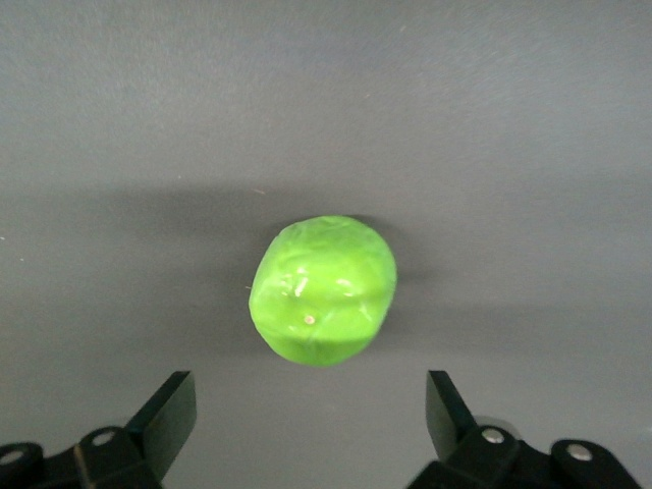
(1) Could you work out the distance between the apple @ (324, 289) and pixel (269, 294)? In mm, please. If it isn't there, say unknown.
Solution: about 26 millimeters
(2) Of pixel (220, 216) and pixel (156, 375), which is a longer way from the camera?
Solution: pixel (156, 375)
